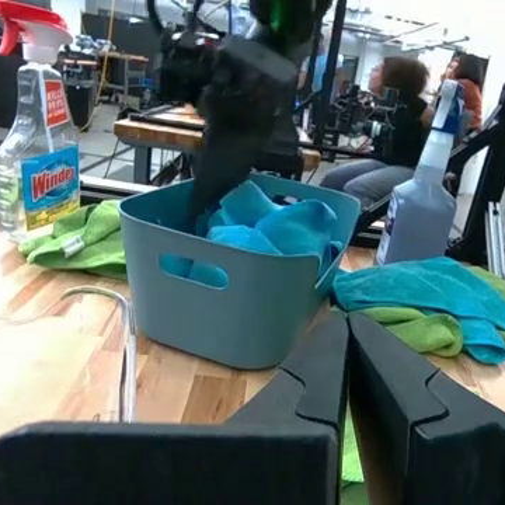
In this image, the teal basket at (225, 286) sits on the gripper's left.
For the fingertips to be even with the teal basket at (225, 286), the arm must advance 25 cm.
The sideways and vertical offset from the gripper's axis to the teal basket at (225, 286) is 8 cm left and 10 cm down.
